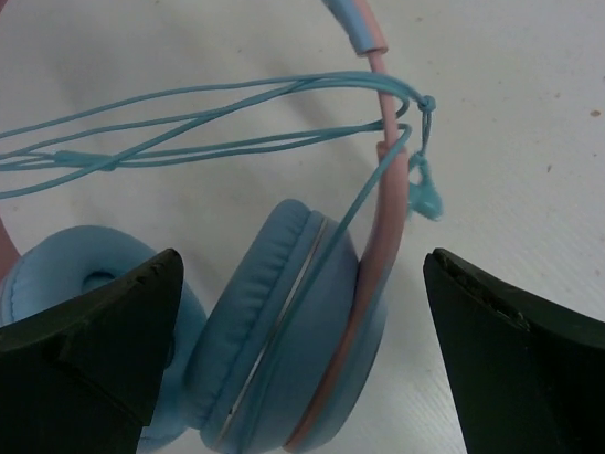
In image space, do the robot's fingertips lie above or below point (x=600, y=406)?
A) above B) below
A
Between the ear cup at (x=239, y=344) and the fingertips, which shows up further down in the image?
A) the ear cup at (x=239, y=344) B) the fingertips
A
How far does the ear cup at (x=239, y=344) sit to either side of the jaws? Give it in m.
Left 0.017m.
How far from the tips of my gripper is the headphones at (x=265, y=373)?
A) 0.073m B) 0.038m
B
